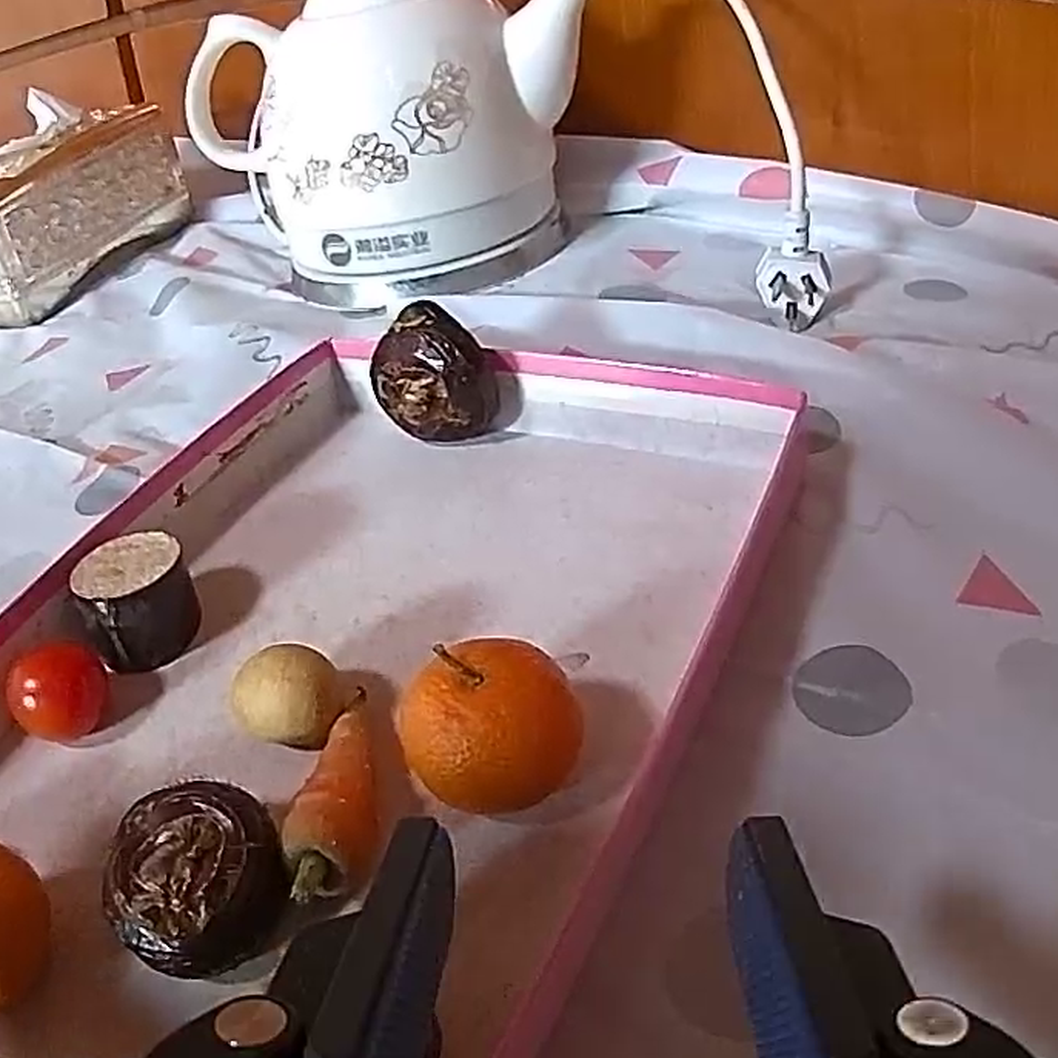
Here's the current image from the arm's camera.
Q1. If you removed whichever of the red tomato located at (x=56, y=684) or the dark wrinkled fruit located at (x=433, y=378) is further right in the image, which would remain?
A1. the red tomato

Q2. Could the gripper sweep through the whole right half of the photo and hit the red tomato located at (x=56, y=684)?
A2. no

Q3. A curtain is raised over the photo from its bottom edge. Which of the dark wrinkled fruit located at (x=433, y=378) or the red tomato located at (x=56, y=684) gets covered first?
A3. the red tomato

